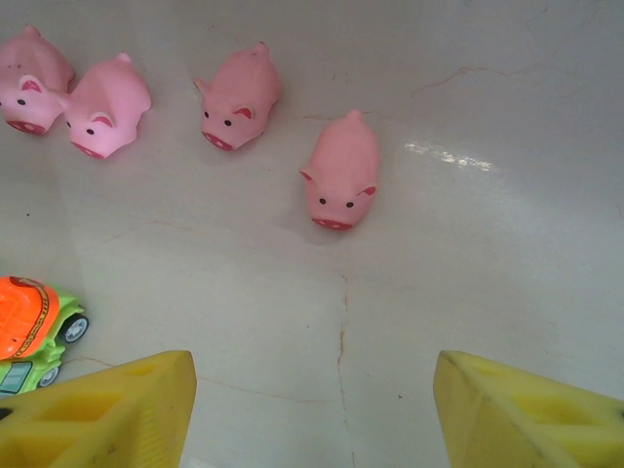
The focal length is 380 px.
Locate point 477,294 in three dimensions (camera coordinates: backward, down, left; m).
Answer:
(-0.164, 0.026, -0.072)

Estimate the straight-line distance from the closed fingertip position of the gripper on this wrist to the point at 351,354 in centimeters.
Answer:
7.2

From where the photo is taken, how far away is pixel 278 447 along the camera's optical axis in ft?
0.510

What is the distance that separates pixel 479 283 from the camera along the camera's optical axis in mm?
165

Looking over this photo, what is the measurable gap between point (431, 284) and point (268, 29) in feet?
0.516

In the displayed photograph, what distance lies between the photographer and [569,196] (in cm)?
17.1

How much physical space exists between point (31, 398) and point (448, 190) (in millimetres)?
164

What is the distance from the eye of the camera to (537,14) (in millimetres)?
195

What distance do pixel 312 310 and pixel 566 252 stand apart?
0.113 m

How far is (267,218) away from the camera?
0.589 feet

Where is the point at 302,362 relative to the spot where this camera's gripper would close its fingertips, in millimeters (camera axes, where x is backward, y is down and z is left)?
(-69, 21, 5)

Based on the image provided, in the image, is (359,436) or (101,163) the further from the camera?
(101,163)

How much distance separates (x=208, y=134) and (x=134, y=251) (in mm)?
66

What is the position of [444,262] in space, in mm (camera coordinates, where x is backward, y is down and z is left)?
(-168, 13, -59)

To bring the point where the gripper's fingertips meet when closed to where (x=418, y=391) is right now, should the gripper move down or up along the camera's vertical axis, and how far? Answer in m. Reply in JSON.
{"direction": "down", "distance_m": 0.031}

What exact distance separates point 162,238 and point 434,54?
0.164m

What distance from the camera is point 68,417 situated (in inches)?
2.77

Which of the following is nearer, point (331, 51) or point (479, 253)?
point (479, 253)

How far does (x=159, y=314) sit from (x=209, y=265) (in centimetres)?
3.1

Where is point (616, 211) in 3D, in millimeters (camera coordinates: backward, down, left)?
(-167, -10, -135)

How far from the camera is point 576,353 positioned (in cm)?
15.5

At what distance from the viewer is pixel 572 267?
0.163 metres

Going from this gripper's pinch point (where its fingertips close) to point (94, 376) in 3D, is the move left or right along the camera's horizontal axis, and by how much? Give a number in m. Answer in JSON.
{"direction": "left", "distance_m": 0.045}

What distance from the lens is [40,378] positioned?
158 millimetres
